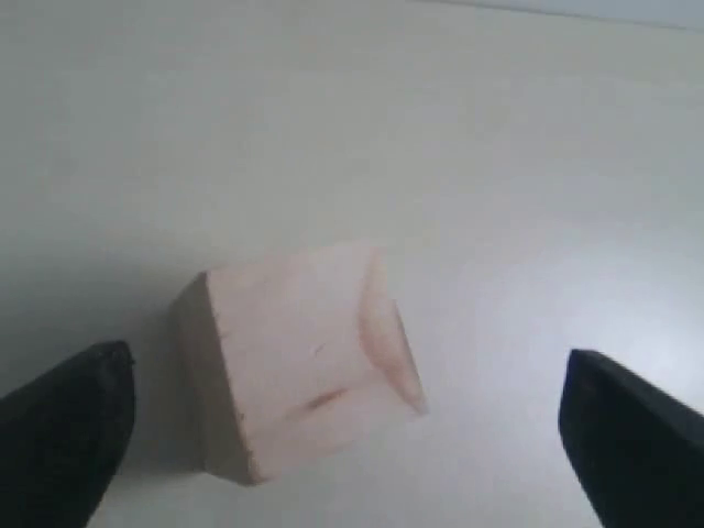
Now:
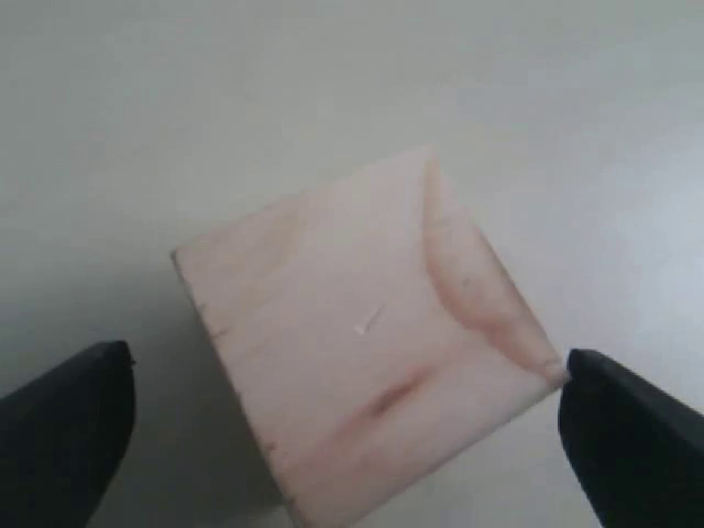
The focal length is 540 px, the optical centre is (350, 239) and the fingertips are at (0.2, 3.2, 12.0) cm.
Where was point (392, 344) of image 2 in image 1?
[328, 367]
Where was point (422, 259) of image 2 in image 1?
[357, 317]
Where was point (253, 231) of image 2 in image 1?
[257, 272]
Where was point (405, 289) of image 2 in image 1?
[342, 334]
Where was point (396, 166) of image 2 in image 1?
[352, 252]
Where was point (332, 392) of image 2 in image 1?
[287, 389]
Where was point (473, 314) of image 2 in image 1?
[380, 359]
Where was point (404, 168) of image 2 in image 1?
[356, 255]
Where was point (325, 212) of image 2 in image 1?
[303, 271]
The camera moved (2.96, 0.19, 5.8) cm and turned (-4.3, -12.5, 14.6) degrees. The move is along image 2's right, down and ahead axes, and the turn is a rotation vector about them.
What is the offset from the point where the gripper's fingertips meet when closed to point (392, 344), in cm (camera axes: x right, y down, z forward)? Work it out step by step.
In image 1: (328, 367)
Lens distortion: small
With the camera's turn undone = (328, 367) rotated by (4.3, 12.5, -14.6) degrees = (473, 314)
Parallax in x = 473 - 392 = 81 px
Pixels from centre = 473 - 350 = 123 px
Depth = (focal length * move right - pixels from centre * move ahead) / parallax = (540 * 2.96 - 123 * 5.8) / 81 = (1598.4 - 713.4) / 81 = 885 / 81 = 10.9 cm
Right of the camera = (x - centre x) * depth / focal length = (392 - 350) * 10.9 / 540 = 0.8 cm
Down from the camera = (y - centre y) * depth / focal length = (344 - 239) * 10.9 / 540 = 2.1 cm
From the fingertips = (right, down, depth) - fingertips = (0.8, 2.1, 10.9) - (0.2, 3.2, 12.0) = (0.6, -1.1, -1.1) cm
If I closed now, would that point be between the fingertips? maybe
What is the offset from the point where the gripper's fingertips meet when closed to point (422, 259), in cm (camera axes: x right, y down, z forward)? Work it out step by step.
In image 1: (357, 317)
Lens distortion: small
With the camera's turn undone = (357, 317) rotated by (4.3, 12.5, -14.6) degrees = (490, 258)
Parallax in x = 490 - 422 = 68 px
Pixels from centre = 490 - 350 = 140 px
Depth = (focal length * move right - pixels from centre * move ahead) / parallax = (540 * 2.96 - 140 * 5.8) / 68 = (1598.4 - 812) / 68 = 786.4 / 68 = 11.6 cm
Right of the camera = (x - centre x) * depth / focal length = (422 - 350) * 11.6 / 540 = 1.5 cm
Down from the camera = (y - centre y) * depth / focal length = (259 - 239) * 11.6 / 540 = 0.4 cm
From the fingertips = (right, down, depth) - fingertips = (1.5, 0.4, 11.6) - (0.2, 3.2, 12.0) = (1.3, -2.8, -0.4) cm
If I closed now, would that point be between the fingertips? no
